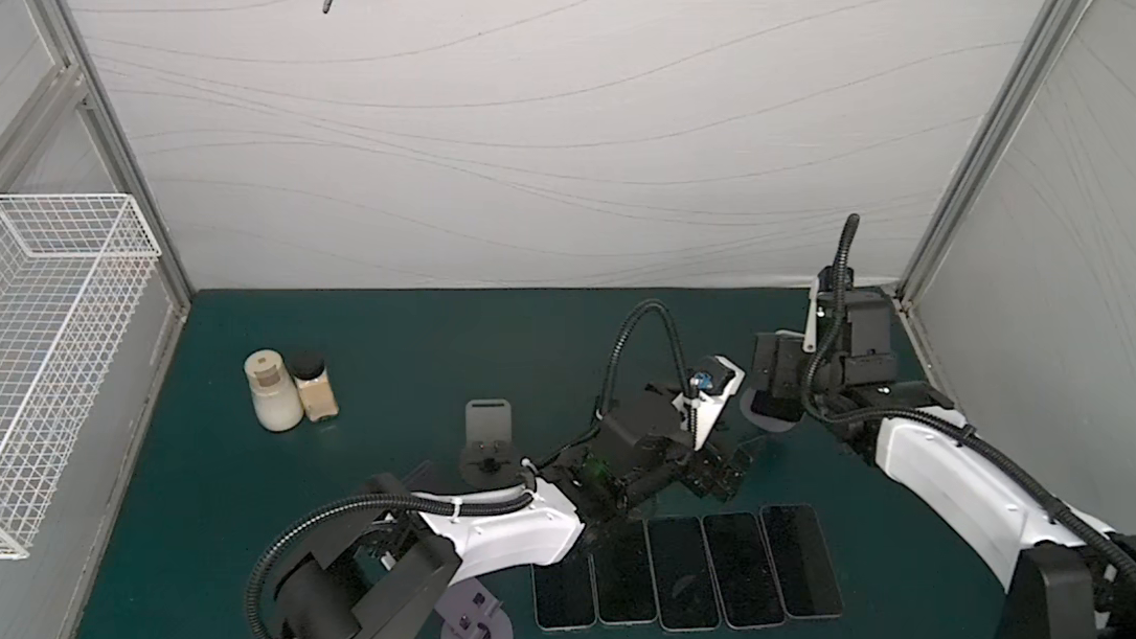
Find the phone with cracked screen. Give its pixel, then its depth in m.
(737, 546), 0.953 m
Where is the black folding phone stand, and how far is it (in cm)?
(616, 427), 68.5 cm
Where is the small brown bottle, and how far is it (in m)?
(312, 378), 1.016 m
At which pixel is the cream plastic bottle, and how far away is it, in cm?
(278, 406), 105.3 cm
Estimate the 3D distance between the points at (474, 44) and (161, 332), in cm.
68.1
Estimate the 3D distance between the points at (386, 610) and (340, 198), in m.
0.748
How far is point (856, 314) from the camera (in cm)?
69.4
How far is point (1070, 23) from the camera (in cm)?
91.5
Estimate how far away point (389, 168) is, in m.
1.089
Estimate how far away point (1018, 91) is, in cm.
98.4
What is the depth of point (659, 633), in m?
0.886
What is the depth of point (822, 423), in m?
0.697
